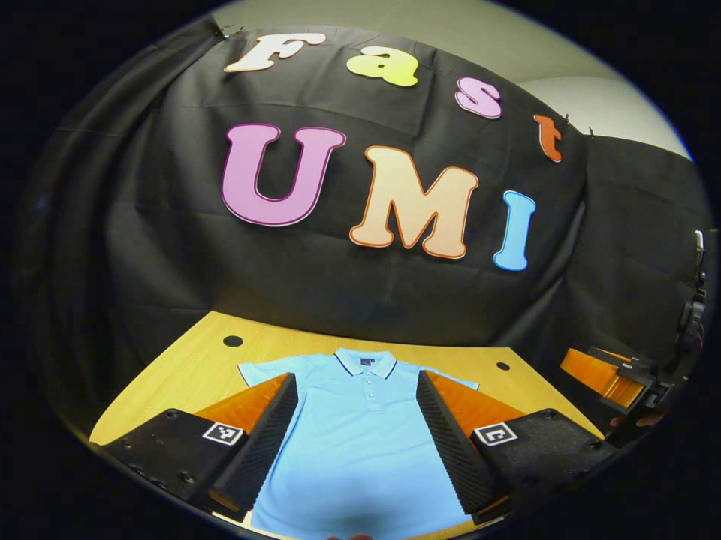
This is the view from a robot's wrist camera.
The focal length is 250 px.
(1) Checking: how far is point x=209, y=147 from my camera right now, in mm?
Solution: 481mm
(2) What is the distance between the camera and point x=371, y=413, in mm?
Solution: 381mm
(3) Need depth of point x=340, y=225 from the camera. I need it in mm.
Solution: 585mm
